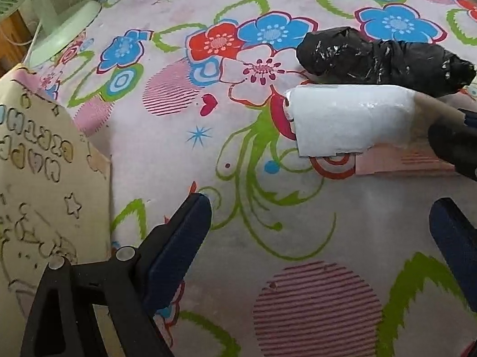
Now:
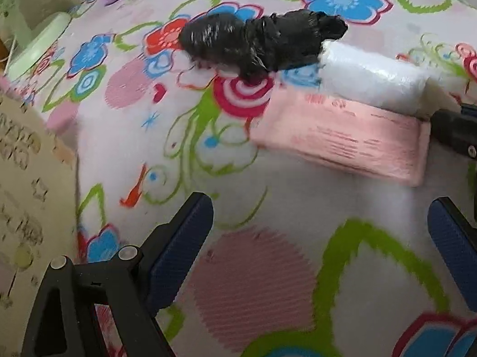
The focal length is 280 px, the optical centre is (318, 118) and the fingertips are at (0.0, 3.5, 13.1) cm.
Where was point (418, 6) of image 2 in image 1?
[471, 37]
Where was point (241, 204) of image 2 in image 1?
[307, 237]
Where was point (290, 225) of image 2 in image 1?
[358, 260]
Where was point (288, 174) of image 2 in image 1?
[356, 208]
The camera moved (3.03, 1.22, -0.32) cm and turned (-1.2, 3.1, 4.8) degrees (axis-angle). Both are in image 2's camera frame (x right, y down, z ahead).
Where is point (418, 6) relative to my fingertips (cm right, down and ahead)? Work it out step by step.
Same point in image 1: (471, 37)
Lens distortion: too large to triangulate
Estimated depth ≈ 23.7 cm
Right of the camera ≈ 9.5 cm
Down from the camera ≈ -10.6 cm
From the fingertips = (right, down, depth) - fingertips = (9.5, -10.6, 23.7) - (0.0, 3.5, 13.1) = (9.5, -14.1, 10.6) cm
Between the fingers? no
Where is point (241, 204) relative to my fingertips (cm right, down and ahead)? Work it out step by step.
Same point in image 1: (307, 237)
Lens distortion: too large to triangulate
Estimated depth ≈ 13.0 cm
Right of the camera ≈ -3.8 cm
Down from the camera ≈ 4.2 cm
From the fingertips = (right, down, depth) - fingertips = (-3.8, 4.2, 13.0) - (0.0, 3.5, 13.1) = (-3.8, 0.7, -0.1) cm
Between the fingers? maybe
